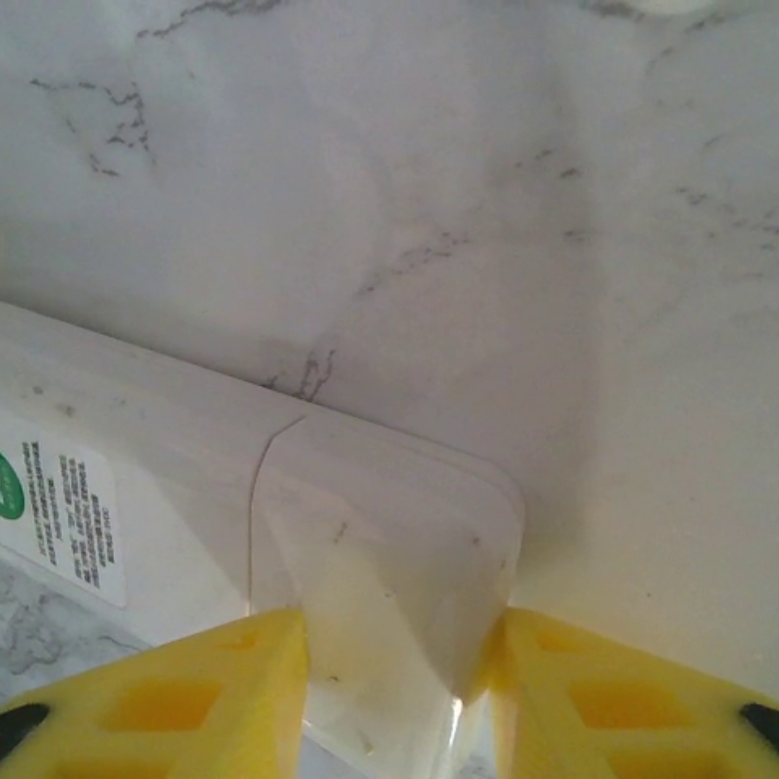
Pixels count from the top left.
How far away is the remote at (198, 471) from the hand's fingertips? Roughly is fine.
Around 0.04 m
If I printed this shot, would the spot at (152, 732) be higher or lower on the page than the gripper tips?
Lower
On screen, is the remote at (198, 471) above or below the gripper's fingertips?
Above
